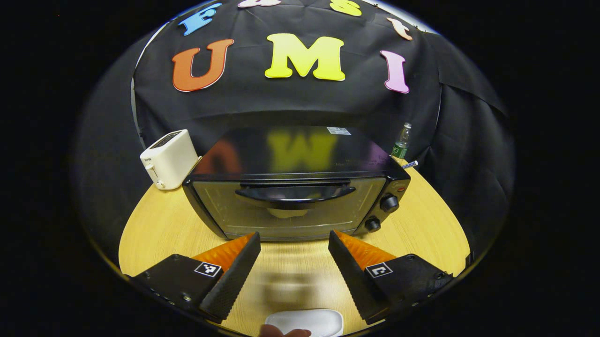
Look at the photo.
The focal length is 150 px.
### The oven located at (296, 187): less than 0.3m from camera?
Yes

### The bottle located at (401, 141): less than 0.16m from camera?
No

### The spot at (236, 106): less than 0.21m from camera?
No

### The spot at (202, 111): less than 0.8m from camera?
Yes

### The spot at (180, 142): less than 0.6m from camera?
Yes

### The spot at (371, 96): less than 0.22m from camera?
No

